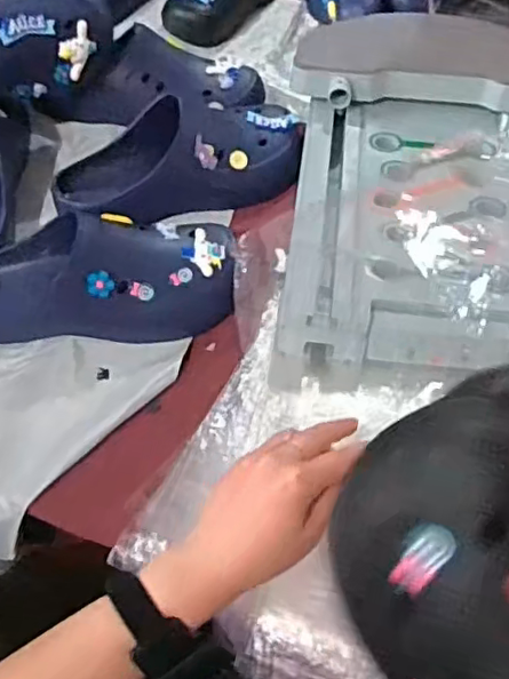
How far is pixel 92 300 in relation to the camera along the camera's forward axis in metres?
0.64

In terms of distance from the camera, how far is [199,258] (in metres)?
0.68

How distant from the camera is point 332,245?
0.67 meters

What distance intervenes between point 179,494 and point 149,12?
87.5cm

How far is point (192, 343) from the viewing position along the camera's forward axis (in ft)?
2.27

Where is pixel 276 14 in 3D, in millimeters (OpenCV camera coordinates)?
(38, -557, 1182)

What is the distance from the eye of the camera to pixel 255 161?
2.671ft

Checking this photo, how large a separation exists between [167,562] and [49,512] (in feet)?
0.62

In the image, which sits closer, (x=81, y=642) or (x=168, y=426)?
(x=81, y=642)

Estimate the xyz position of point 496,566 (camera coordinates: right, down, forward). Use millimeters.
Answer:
(87, 82, 233)

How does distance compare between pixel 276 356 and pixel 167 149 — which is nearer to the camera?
pixel 276 356

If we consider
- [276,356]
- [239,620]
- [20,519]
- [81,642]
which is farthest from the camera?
[276,356]

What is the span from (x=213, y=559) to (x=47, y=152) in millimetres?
674

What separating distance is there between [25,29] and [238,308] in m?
0.40

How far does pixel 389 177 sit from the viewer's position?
0.76 metres

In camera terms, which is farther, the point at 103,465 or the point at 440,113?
the point at 440,113

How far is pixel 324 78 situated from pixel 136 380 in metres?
0.44

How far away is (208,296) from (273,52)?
0.56m

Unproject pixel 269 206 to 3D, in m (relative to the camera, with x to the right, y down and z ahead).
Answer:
(0.019, -0.161, 0.825)

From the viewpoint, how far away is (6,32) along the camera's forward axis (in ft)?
2.48

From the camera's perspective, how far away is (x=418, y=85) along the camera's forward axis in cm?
84.5

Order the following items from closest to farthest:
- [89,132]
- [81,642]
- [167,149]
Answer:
[81,642] < [167,149] < [89,132]

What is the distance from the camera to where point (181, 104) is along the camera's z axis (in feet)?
2.49
